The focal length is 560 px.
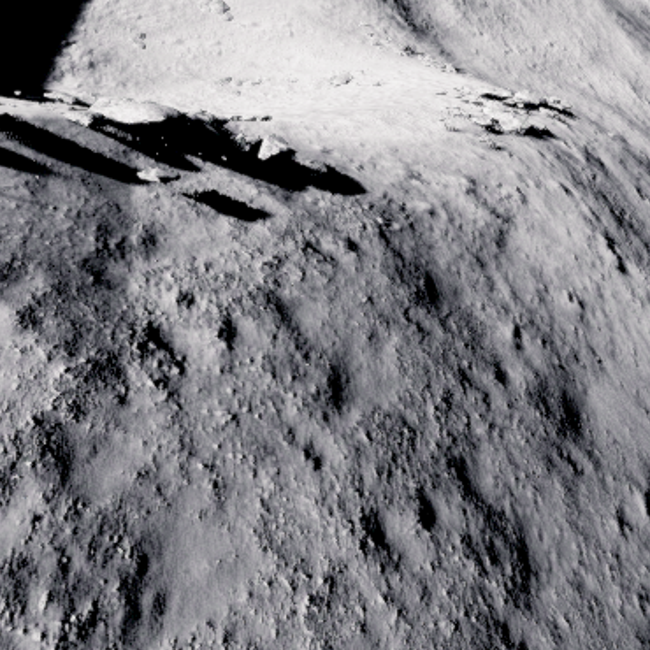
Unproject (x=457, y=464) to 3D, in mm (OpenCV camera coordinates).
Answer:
(2297, 2342, 9444)

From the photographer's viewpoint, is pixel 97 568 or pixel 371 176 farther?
pixel 371 176

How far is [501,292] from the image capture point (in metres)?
13.8

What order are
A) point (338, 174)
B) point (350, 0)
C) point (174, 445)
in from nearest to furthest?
point (174, 445) → point (338, 174) → point (350, 0)

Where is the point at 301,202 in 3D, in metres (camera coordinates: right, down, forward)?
(-0.47, -2.89, 13.17)

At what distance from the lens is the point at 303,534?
750 cm

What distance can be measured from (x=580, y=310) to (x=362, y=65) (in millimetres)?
39417

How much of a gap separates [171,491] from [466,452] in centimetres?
501

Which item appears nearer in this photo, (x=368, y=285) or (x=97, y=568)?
(x=97, y=568)

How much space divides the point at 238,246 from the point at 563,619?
8307mm

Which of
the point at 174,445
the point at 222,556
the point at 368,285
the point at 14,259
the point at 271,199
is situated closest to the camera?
the point at 222,556

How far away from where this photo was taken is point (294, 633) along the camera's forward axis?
6732 millimetres

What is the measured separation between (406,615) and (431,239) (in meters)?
8.95

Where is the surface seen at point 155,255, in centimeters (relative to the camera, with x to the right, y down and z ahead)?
(-279, -121, 996)

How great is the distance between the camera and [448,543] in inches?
330

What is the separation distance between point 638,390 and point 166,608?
12.5 meters

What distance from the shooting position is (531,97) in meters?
30.7

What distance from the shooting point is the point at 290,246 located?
37.2 ft

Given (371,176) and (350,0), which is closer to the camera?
(371,176)

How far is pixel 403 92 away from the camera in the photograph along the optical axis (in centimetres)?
3490

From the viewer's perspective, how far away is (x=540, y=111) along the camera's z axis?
31403mm

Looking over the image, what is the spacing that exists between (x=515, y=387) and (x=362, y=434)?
4.31m

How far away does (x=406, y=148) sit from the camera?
20259 mm
